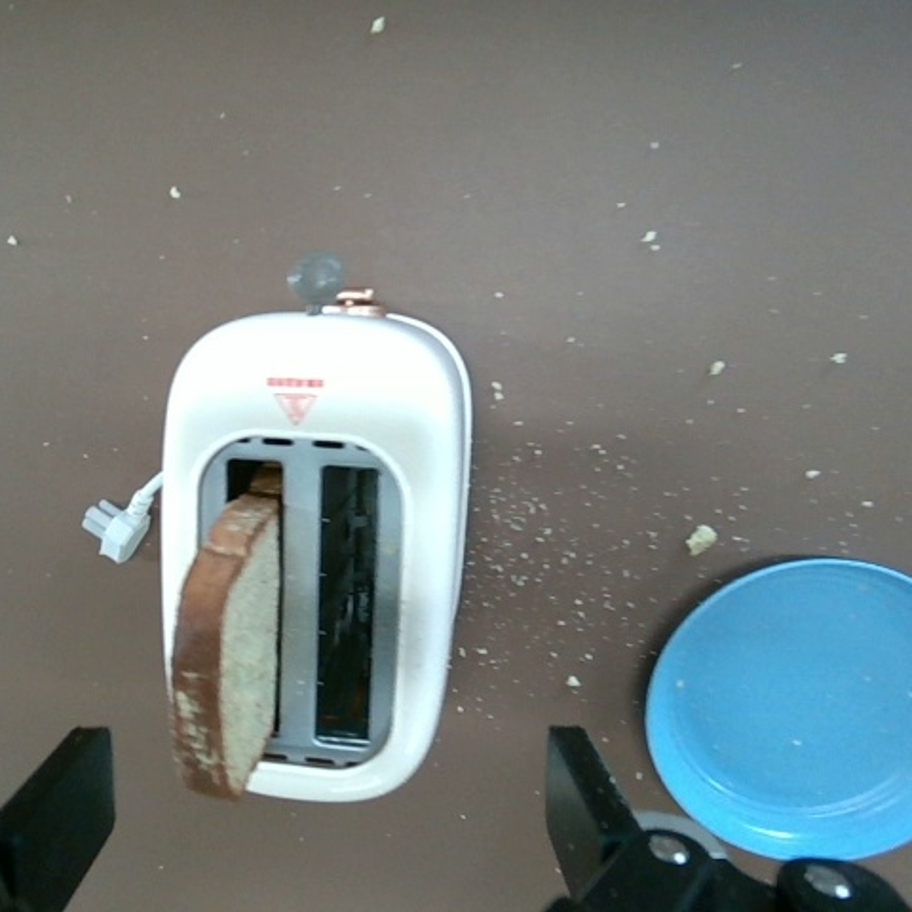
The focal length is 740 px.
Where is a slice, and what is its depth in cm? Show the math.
Pixel: (223, 683)
Opposite edges: (220, 795), (229, 504)
Apparent span = sqrt((229 - 220)^2 + (795 - 504)^2) = 291 px
Actual span ≈ 11.0 cm
Distance from the camera = focal length * actual span / apparent span = 740 * 11.0 / 291 = 28.0 cm
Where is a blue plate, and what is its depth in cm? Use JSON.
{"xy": [814, 698], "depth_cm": 45.8}
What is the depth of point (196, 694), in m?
0.25
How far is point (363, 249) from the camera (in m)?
0.45
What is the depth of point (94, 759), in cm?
14.1
